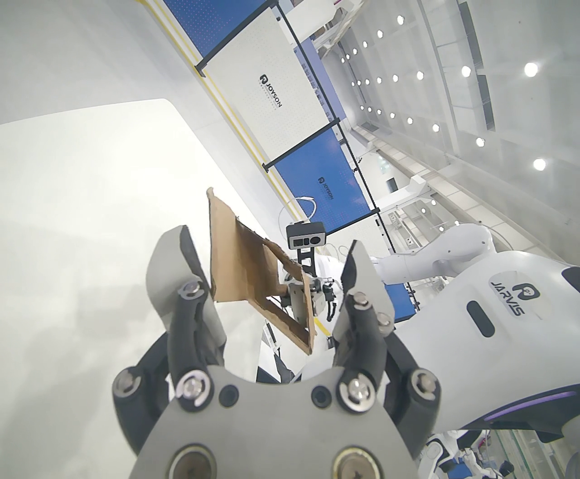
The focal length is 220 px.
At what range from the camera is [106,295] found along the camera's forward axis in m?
0.285

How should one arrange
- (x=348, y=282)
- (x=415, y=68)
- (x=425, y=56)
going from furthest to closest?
(x=415, y=68), (x=425, y=56), (x=348, y=282)

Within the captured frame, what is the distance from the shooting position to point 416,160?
580.9 cm

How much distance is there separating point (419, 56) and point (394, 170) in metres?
2.560

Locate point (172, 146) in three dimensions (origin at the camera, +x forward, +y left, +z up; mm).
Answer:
(542, 267, 247)

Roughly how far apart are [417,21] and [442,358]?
20.006ft

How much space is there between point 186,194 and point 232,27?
9.578 ft

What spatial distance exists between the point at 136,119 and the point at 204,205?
0.781 ft

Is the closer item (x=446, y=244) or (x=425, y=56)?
(x=446, y=244)

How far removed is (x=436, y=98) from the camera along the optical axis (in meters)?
4.439

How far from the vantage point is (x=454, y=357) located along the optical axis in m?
0.355

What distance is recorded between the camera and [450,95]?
4.139 m

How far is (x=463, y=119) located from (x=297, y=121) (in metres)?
3.966

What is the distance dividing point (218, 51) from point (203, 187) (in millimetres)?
2857

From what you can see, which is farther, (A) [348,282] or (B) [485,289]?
(B) [485,289]

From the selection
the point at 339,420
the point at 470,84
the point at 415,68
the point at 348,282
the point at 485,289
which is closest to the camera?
the point at 339,420

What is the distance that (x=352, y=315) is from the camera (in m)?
0.085

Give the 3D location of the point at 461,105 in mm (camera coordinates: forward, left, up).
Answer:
(4057, -3710, 2795)

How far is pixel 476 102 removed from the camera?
3.722m

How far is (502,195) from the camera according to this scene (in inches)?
157.23

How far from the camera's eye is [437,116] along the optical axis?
4690 mm

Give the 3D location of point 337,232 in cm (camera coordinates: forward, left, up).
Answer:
(384.0, -106.8, 19.2)

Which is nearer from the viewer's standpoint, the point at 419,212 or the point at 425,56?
the point at 425,56
